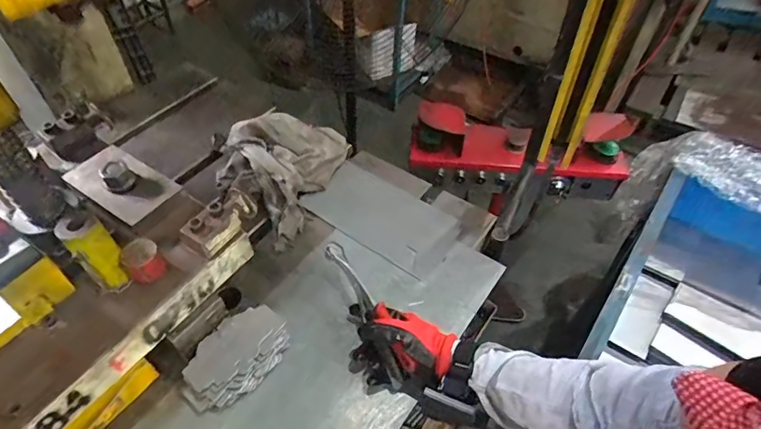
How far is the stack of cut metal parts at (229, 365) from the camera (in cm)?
58.8
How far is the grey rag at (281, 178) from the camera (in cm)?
79.0
